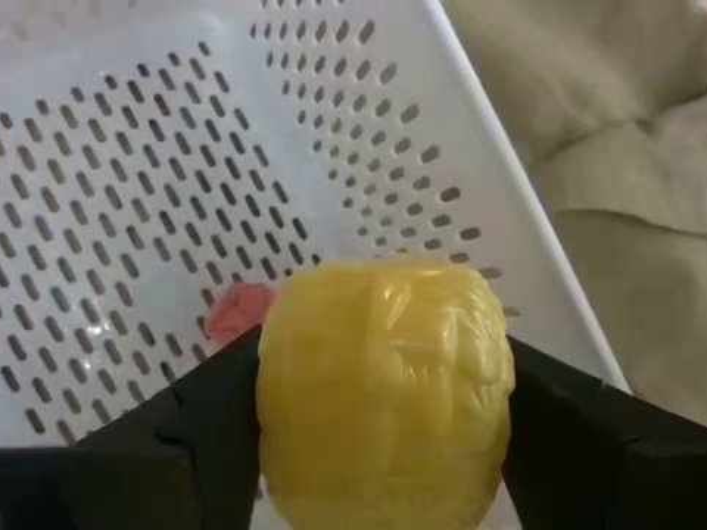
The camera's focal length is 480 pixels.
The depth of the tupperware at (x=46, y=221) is 0.14 meters.
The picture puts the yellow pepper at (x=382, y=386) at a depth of 0.08 meters.
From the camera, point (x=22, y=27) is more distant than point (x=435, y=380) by 0.06 meters.
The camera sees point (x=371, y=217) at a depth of 0.15 meters.
